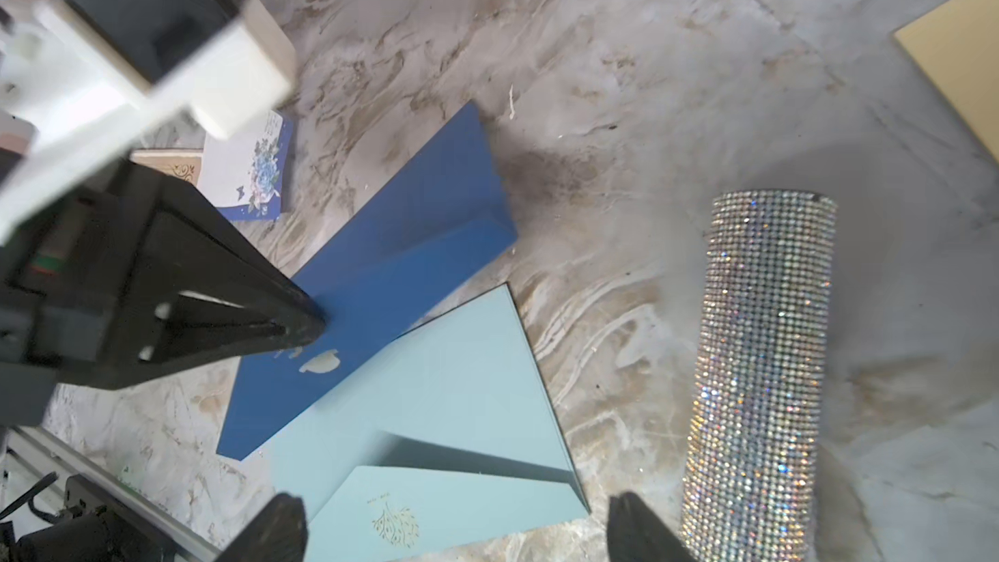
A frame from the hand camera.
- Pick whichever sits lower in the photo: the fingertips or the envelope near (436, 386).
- the fingertips
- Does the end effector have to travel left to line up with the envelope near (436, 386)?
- yes
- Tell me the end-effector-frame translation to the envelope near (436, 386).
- left 0.014 m; down 0.094 m; forward 0.143 m
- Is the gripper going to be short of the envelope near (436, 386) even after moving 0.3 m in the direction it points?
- no
